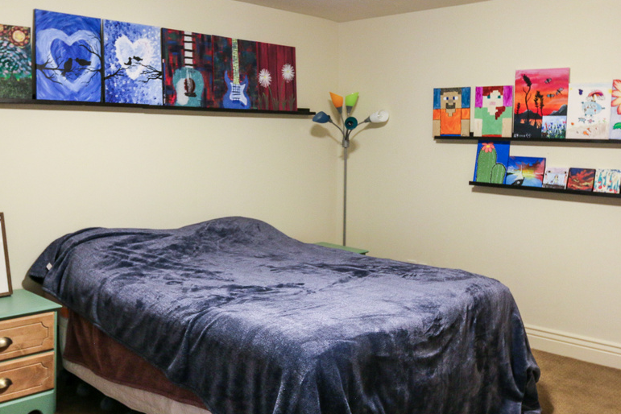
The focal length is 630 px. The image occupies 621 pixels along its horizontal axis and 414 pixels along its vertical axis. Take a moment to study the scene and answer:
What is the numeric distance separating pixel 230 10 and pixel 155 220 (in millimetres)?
1444

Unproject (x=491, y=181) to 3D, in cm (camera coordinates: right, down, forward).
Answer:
(116, -16, 410)

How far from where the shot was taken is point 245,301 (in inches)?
98.2

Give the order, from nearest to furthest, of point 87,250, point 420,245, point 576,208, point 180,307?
point 180,307
point 87,250
point 576,208
point 420,245

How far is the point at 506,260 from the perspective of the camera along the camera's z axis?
4.14m

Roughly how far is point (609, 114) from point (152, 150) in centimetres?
263

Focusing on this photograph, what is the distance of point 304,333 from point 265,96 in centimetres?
251

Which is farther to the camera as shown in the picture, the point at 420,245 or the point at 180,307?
the point at 420,245

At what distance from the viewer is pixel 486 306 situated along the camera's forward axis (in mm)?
2728

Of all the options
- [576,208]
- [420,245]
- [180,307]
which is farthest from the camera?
[420,245]

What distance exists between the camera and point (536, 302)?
4.03 m

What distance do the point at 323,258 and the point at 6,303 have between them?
1607 mm

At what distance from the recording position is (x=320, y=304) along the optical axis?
2.48 meters

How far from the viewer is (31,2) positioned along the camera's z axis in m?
3.20

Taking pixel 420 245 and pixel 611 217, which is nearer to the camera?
pixel 611 217

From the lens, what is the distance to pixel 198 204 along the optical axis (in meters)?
4.03

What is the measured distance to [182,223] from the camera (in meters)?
3.97

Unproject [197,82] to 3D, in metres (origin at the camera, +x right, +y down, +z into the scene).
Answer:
(-0.70, -0.77, 3.91)

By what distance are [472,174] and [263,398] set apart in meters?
2.64

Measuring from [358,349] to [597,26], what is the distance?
2594 mm

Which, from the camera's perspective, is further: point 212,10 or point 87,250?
point 212,10

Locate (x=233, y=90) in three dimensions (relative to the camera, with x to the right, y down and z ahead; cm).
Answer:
(-50, -76, 411)

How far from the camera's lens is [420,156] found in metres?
4.47
